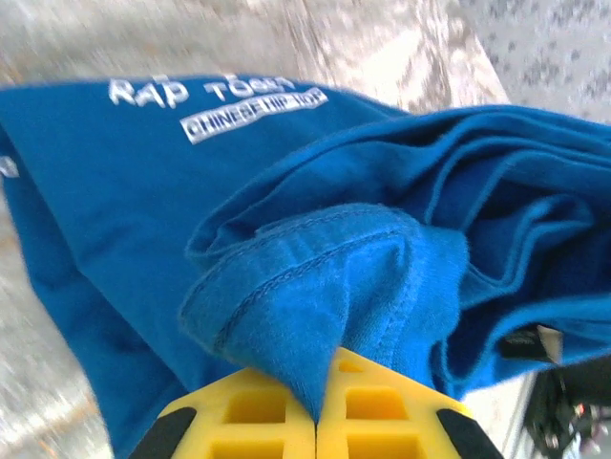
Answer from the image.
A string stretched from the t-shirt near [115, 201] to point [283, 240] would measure 13.9 centimeters.
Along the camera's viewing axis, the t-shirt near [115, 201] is 18.3 centimeters out.
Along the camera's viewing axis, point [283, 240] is 7.9 centimeters out.
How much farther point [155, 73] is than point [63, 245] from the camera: 5.5 centimeters.
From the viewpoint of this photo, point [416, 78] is 41.1 centimeters away.
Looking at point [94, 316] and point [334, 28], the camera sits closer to point [94, 316].
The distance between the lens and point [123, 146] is 19.3 centimeters.
